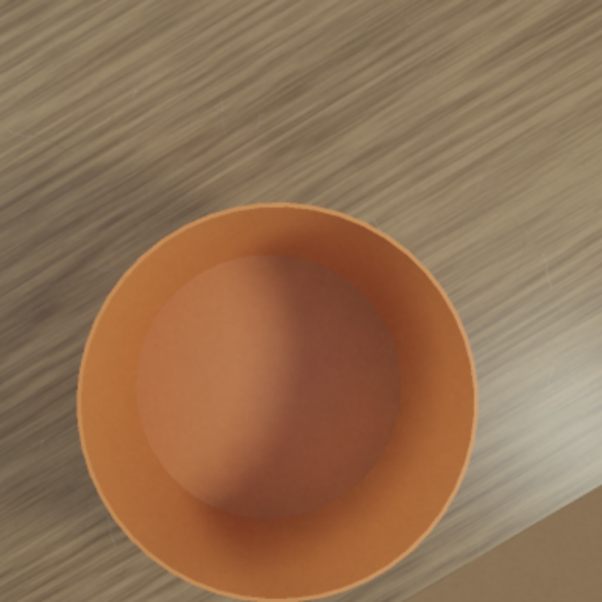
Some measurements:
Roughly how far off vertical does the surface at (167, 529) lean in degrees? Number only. 4
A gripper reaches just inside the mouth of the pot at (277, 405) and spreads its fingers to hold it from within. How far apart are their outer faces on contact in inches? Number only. 5.9
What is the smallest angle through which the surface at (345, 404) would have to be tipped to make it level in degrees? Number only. 0
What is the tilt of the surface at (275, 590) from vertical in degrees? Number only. 1
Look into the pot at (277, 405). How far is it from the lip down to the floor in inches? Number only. 3.9
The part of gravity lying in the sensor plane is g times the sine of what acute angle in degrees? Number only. 5
